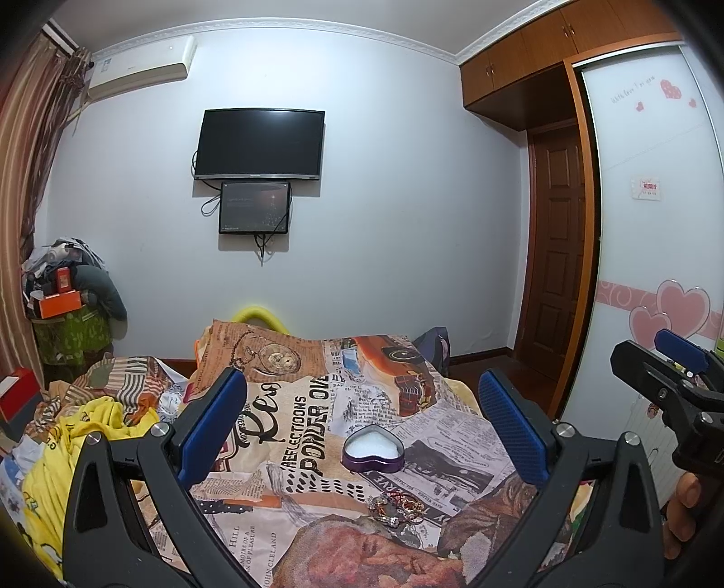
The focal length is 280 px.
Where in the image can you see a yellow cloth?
(77, 448)

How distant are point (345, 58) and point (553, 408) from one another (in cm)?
247.1

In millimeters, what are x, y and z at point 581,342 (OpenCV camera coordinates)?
(1041, 243, 1012)

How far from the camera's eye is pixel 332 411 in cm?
51.6

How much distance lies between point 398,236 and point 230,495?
1662mm

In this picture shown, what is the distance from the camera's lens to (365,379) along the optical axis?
0.76m

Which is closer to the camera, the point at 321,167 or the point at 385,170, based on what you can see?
the point at 321,167

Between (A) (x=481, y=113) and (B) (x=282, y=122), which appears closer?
(B) (x=282, y=122)

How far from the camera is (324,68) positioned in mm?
1372

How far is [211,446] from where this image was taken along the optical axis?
73mm

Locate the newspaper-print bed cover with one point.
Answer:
(299, 407)

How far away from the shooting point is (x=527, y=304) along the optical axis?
6.738ft

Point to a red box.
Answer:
(16,394)

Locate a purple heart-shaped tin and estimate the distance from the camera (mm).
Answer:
(373, 449), 418 mm

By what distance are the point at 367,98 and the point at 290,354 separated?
5.343 feet

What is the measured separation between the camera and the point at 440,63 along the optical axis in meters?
1.58

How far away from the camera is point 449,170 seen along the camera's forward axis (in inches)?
69.80

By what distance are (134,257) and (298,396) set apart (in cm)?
148.7

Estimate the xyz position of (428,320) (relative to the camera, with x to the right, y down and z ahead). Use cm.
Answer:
(46.5, 20.8, 194.2)

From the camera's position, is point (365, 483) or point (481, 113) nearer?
point (365, 483)

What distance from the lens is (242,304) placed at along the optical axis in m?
1.52
